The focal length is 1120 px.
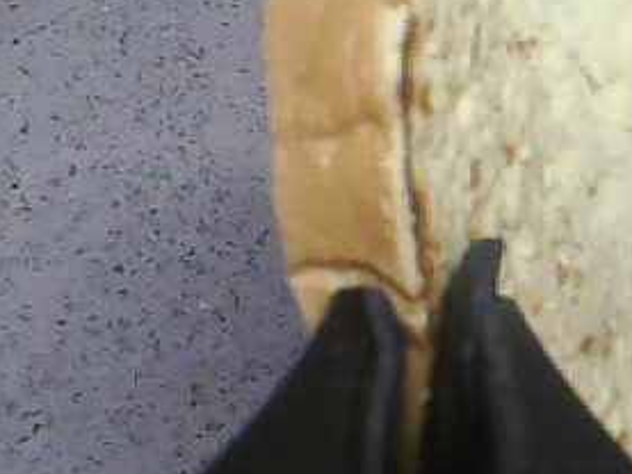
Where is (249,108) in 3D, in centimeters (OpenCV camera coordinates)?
(-2.2, -4.2, 37.0)

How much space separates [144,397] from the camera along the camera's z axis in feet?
1.05

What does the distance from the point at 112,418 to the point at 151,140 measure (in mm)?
89

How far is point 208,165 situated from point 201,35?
51mm

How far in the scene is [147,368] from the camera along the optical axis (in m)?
0.33

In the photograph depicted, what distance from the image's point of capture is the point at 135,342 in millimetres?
328

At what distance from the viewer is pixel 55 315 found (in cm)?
32.7

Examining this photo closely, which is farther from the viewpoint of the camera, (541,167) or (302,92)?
(541,167)

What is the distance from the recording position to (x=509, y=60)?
13.4 cm

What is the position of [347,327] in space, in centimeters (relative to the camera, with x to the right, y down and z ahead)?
(0.3, 0.9, 11.1)

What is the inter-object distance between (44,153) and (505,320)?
0.26 m

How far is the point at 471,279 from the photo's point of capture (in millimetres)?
119

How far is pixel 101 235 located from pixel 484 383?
0.25 meters

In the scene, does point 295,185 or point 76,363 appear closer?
point 295,185

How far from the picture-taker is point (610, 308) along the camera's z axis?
154 millimetres

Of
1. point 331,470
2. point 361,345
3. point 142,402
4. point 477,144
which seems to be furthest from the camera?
point 142,402

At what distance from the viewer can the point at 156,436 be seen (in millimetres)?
317

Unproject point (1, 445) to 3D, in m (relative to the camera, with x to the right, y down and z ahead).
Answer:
(-0.081, 0.053, 0.310)

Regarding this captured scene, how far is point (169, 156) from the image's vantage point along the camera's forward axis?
357mm

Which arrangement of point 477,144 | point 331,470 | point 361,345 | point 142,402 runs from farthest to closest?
point 142,402, point 477,144, point 361,345, point 331,470

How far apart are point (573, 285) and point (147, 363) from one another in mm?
198

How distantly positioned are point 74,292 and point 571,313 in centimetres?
21.1

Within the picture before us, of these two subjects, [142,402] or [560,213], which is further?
[142,402]
